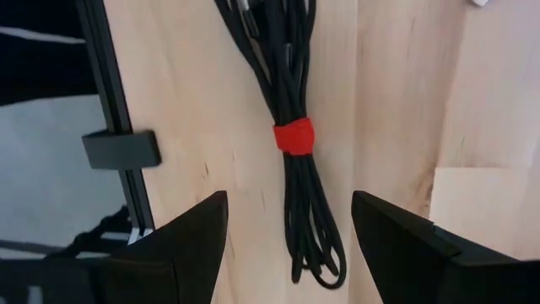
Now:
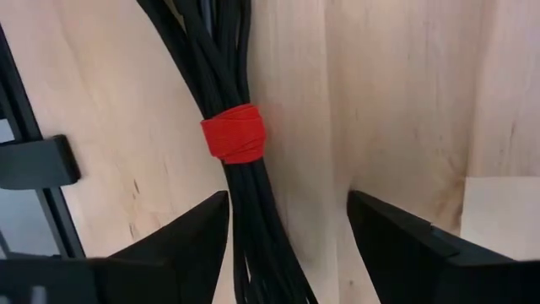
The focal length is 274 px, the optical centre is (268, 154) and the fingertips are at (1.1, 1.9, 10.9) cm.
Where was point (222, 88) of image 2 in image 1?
[293, 105]
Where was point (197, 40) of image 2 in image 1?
[282, 72]
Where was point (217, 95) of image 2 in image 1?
[289, 110]
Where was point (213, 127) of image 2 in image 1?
[282, 131]
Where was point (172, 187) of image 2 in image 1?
[236, 172]
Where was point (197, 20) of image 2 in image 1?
[283, 59]
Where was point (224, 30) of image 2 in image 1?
[297, 66]
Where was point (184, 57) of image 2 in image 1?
[266, 80]
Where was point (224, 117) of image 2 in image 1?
[291, 125]
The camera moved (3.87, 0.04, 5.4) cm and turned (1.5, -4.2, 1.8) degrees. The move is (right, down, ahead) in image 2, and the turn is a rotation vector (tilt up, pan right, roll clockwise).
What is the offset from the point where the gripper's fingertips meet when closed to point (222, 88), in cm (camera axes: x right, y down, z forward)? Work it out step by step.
Same point in image 1: (293, 105)
Lens distortion: small
Corrected for the turn = (293, 105) rotated by (-1.5, 4.2, -1.8) degrees = (312, 111)
Shift in x = 312 - 222 = 90 px
Pixels from centre = 312 - 268 = 44 px
Depth = (focal length · move right - pixels from centre · move ahead) / shift = (274 · 3.87 - 44 · 5.4) / 90 = (1060.38 - 237.6) / 90 = 822.78 / 90 = 9.1 cm
Right of the camera = (x - centre x) · depth / focal length = (222 - 268) · 9.1 / 274 = -1.5 cm
Down from the camera = (y - centre y) · depth / focal length = (88 - 154) · 9.1 / 274 = -2.2 cm
From the fingertips = (right, down, depth) - fingertips = (-1.5, -2.2, 9.1) - (1.1, 1.9, 10.9) = (-2.6, -4.1, -1.8) cm
Between the fingers? no
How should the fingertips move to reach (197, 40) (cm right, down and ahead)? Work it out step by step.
Same point in image 1: (282, 72)
Lens distortion: small
Corrected for the turn = (282, 72) rotated by (-1.5, 4.2, -1.8) degrees = (300, 79)
Shift in x = 300 - 197 = 103 px
Pixels from centre = 300 - 268 = 32 px
Depth = (focal length · move right - pixels from centre · move ahead) / shift = (274 · 3.87 - 32 · 5.4) / 103 = (1060.38 - 172.8) / 103 = 887.58 / 103 = 8.6 cm
Right of the camera = (x - centre x) · depth / focal length = (197 - 268) · 8.6 / 274 = -2.2 cm
Down from the camera = (y - centre y) · depth / focal length = (40 - 154) · 8.6 / 274 = -3.6 cm
From the fingertips = (right, down, depth) - fingertips = (-2.2, -3.6, 8.6) - (1.1, 1.9, 10.9) = (-3.3, -5.5, -2.3) cm
Between the fingers? no
